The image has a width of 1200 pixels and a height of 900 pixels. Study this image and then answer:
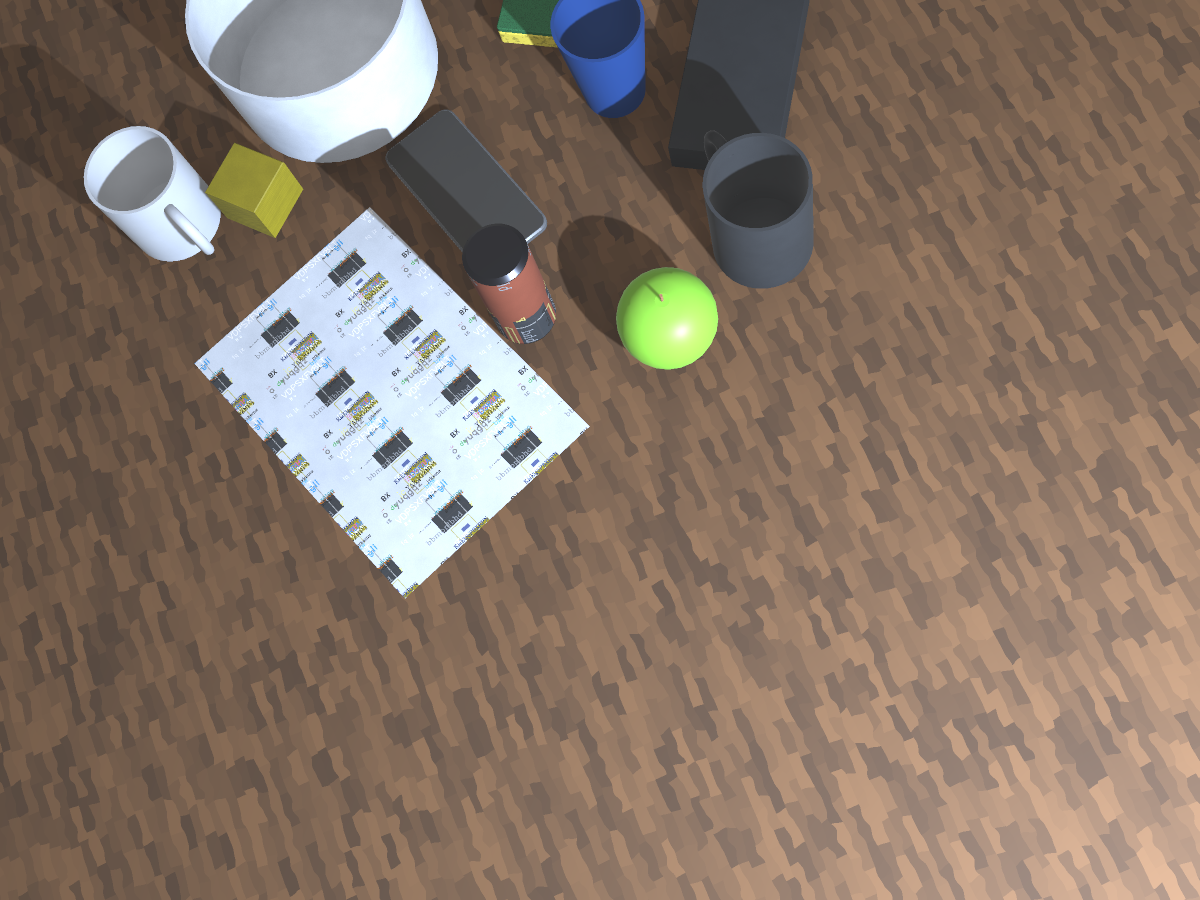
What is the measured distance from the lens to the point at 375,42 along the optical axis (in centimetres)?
137.3

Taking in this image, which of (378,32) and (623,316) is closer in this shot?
(623,316)

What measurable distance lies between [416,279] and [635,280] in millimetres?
216

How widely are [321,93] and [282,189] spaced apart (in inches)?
4.40

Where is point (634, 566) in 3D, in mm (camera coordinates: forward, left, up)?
(1193, -28, -95)

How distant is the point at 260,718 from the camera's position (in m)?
1.201

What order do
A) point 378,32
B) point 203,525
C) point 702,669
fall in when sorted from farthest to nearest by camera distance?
point 378,32
point 203,525
point 702,669

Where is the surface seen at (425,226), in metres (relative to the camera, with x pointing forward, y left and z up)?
(1.312, 0.156, 0.200)

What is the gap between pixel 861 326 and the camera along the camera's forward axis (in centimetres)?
122.5

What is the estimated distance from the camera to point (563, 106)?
4.357 feet

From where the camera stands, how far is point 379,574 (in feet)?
4.011

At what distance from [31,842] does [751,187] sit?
2.646 feet

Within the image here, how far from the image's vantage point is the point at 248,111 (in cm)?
128.3

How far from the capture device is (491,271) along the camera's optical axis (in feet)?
3.743

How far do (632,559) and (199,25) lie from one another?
0.610 meters

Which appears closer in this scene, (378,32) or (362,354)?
(362,354)

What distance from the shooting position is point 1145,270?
1.204 meters
